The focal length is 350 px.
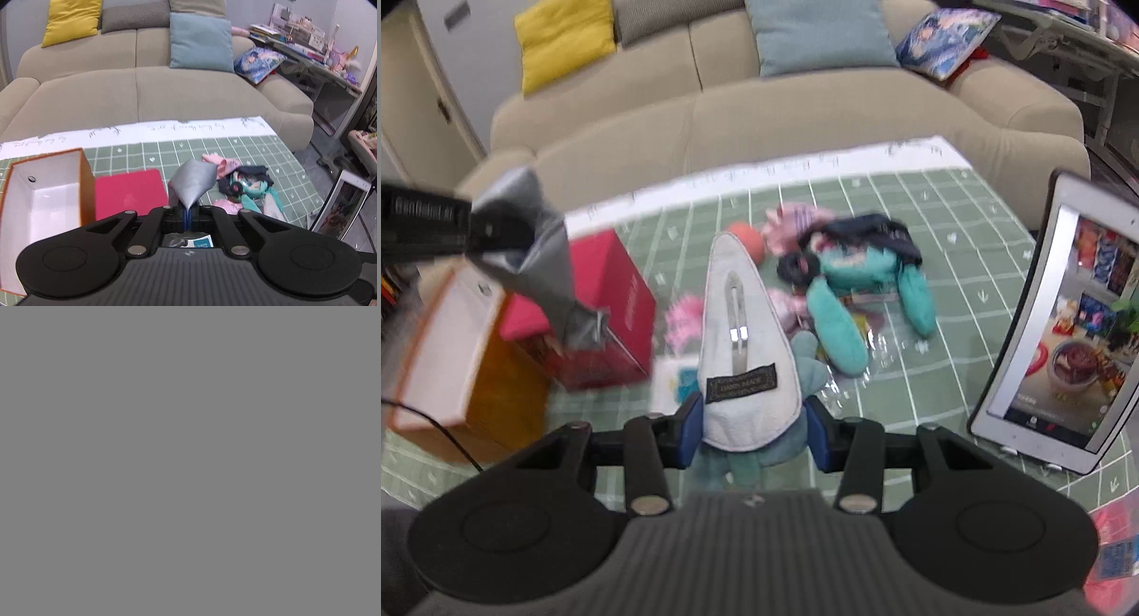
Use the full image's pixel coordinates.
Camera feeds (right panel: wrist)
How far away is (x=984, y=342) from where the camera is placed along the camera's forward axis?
0.311 metres

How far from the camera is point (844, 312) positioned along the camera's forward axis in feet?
0.998

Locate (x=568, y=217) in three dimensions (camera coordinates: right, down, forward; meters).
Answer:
(-0.396, -0.215, 0.652)

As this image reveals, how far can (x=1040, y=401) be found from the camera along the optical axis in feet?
0.669

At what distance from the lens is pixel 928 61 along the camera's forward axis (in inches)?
29.54

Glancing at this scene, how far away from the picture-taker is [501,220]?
0.156 meters

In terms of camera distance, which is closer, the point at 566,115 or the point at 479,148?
the point at 566,115

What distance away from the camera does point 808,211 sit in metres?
0.393

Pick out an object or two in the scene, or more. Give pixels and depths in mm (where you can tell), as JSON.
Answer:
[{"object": "teal plush doll", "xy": [859, 270], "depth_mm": 351}, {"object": "grey cloth", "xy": [537, 255], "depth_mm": 179}, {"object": "red box", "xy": [613, 294], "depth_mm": 320}, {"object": "orange ball", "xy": [748, 240]}, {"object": "lit tablet", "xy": [1058, 322], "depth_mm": 182}]

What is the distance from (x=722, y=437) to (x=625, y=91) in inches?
53.48

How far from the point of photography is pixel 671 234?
1.704ft

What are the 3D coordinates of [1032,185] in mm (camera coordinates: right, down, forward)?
(665, -321, 614)

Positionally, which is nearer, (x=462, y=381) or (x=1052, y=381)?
(x=1052, y=381)

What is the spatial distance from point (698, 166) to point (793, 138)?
0.673 ft

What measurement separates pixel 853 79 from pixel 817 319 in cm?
85.9

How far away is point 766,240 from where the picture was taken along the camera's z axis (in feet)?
1.492

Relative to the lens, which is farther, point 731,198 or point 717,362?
point 731,198

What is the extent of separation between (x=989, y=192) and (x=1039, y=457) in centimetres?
41.7
